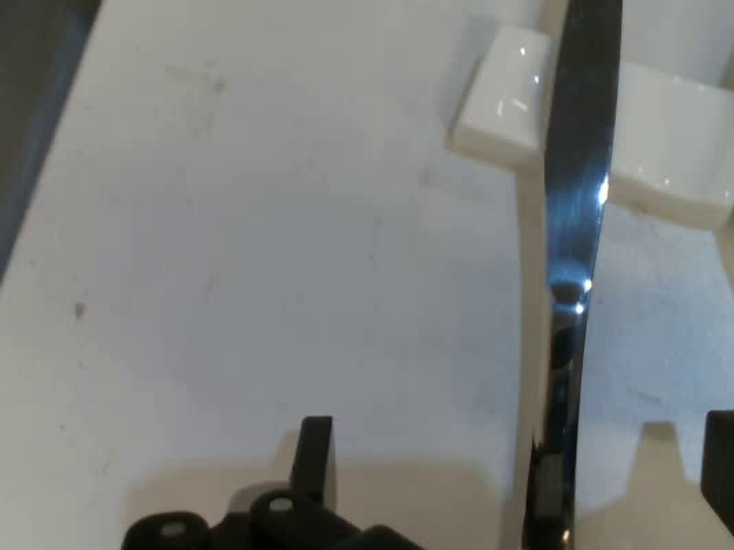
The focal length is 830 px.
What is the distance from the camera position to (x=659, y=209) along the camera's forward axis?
21.7cm

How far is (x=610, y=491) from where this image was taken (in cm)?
20.9

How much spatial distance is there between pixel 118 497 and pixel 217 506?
28mm

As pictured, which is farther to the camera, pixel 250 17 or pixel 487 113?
pixel 250 17

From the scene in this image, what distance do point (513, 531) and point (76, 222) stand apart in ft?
0.50

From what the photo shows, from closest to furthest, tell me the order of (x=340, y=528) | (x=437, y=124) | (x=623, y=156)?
(x=340, y=528) → (x=623, y=156) → (x=437, y=124)

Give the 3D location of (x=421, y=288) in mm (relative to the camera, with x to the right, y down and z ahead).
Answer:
(15, 4, 228)

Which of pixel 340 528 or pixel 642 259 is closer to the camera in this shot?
pixel 340 528

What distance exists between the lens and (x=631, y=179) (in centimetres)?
21.1

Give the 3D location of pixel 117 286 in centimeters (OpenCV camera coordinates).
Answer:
(-7.2, 0.3, 24.1)

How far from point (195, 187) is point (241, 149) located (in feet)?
0.06

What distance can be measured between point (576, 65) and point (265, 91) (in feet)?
0.29

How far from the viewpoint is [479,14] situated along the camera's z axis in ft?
0.79

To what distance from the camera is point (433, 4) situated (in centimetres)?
24.5

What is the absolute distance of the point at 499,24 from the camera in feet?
0.79

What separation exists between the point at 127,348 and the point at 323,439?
0.10 metres

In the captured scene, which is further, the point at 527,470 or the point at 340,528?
the point at 527,470

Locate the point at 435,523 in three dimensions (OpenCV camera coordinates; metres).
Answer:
(0.018, 0.064, 0.215)

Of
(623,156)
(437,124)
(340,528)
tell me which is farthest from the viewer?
(437,124)

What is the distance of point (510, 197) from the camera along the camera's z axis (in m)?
0.23

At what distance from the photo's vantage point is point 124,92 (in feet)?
0.83

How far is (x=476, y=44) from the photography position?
9.46 inches

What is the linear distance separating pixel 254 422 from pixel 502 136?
0.334ft
